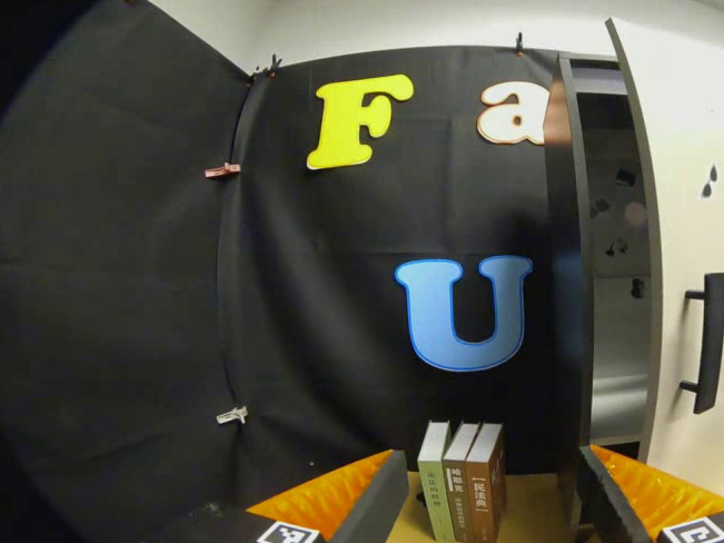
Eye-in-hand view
Could you check if the spot at pixel 406,377 is closer to the camera than 140 cm?
Answer:
yep
I'm wondering how far the spot at pixel 582,354 is from the spot at pixel 480,49.
Answer:
My estimate is 96.8 cm.
How far are the spot at pixel 433,352 and the spot at pixel 532,234 from each other?
Answer:
Around 41.1 cm.
Quick one: depth of the spot at pixel 480,49?
Answer:
About 81.0 cm.
I need to know which of the spot at pixel 582,354 and the spot at pixel 334,348 is farther from the camera.
Answer:
The spot at pixel 334,348 is further.
Estimate how far from the lens the spot at pixel 532,234 is.
Answer:
Close to 77.1 cm.
